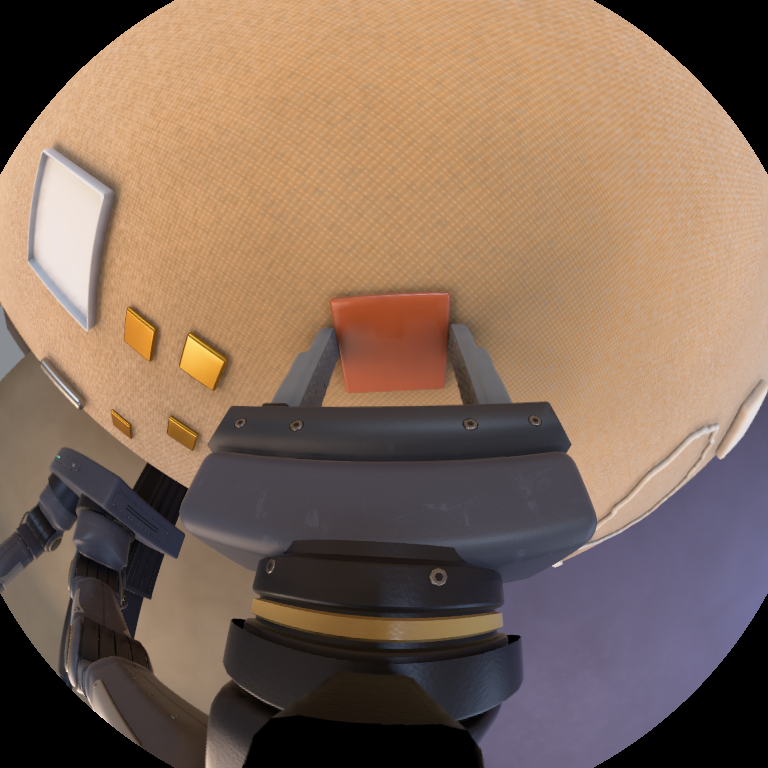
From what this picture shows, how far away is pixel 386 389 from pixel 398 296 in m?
0.07

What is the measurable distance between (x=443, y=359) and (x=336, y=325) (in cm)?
7.0

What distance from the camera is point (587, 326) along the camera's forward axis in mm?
152

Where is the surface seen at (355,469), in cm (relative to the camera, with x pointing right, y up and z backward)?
(-0.7, -2.1, -6.1)

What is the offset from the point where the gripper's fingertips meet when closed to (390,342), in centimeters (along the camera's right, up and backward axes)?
(-0.1, -0.3, 0.2)

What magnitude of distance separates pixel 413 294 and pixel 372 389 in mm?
72

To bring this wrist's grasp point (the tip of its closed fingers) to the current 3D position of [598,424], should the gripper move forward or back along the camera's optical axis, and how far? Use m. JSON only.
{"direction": "forward", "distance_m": 0.055}

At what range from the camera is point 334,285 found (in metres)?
0.14

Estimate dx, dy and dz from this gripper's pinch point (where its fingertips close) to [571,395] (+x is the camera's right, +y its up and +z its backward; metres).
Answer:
(0.160, -0.038, -0.030)

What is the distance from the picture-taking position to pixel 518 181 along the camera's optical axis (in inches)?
3.97

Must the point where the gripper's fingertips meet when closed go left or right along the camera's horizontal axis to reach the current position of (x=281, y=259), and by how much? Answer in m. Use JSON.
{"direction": "left", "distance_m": 0.064}

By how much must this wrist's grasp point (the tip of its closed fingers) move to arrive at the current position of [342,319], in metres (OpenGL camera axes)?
(-0.030, 0.010, 0.011)

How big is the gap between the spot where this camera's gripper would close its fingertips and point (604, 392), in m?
0.21

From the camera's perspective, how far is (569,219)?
10.9 cm

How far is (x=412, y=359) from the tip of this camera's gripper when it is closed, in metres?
0.02

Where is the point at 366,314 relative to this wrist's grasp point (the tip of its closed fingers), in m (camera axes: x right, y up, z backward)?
(-0.015, 0.012, 0.013)

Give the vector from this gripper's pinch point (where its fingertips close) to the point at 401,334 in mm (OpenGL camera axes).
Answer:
(5, 2, 6)

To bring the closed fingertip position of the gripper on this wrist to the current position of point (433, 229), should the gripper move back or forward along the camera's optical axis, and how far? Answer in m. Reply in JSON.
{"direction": "back", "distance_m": 0.039}

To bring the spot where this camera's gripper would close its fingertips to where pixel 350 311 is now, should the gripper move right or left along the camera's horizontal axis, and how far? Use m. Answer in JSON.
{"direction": "left", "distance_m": 0.025}

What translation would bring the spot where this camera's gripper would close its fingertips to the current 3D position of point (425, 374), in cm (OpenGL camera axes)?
(2.2, -2.2, -1.2)
